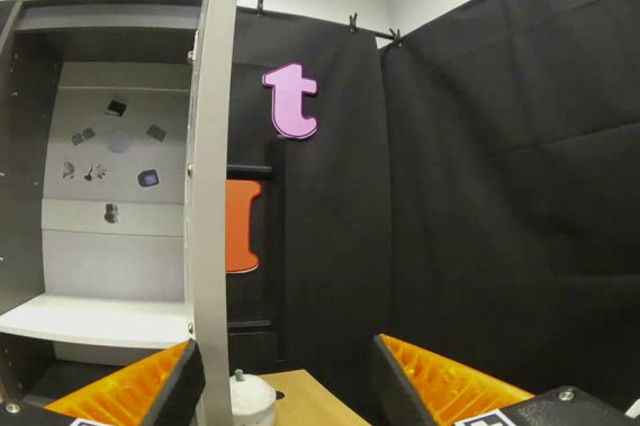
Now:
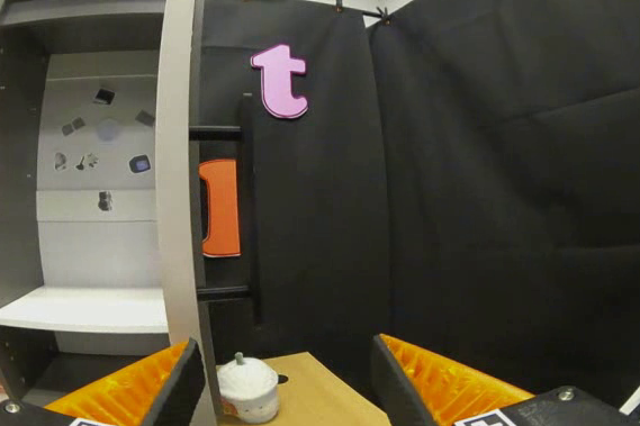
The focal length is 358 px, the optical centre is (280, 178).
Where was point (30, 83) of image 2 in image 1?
[42, 90]
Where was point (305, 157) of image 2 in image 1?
[311, 179]
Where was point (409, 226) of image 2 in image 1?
[412, 249]
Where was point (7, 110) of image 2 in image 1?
[17, 116]
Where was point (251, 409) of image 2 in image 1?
[248, 424]
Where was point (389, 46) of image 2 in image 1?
[401, 69]
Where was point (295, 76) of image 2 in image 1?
[306, 97]
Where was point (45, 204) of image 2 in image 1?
[50, 212]
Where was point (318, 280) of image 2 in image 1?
[319, 300]
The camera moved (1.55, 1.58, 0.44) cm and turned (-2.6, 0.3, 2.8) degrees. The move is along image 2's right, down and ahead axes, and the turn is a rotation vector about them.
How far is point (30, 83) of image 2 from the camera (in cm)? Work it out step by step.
In image 1: (42, 90)
Lens distortion: too large to triangulate
Estimated depth ≈ 65.7 cm
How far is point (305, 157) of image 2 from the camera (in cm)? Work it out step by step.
In image 1: (311, 179)
Lens distortion: small
With the camera's turn undone = (311, 179) rotated by (2.6, -0.3, -2.8) degrees = (309, 161)
Shift in x = 309 - 305 = 4 px, too small to triangulate
Estimated depth ≈ 112.7 cm
